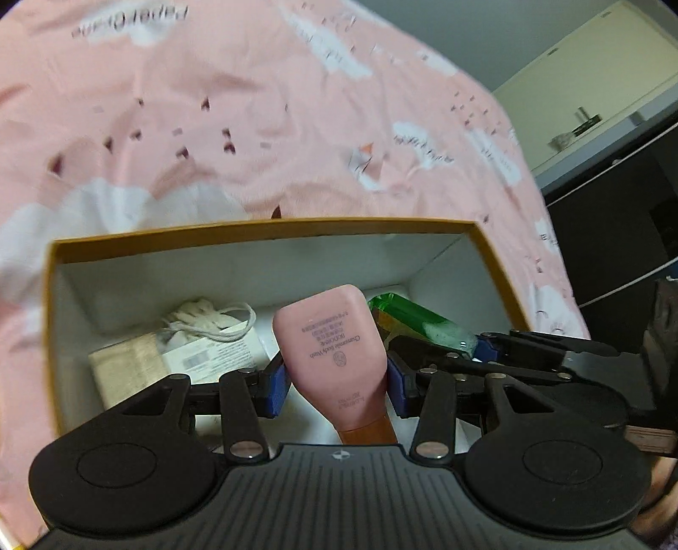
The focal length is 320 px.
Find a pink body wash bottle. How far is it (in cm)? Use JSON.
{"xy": [333, 347], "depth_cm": 12.2}
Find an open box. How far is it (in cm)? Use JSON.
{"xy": [263, 231], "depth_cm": 15.5}
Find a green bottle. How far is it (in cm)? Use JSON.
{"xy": [418, 320], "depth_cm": 19.5}
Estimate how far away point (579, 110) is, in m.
1.412
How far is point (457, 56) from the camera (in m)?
1.701
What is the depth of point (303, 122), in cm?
33.6
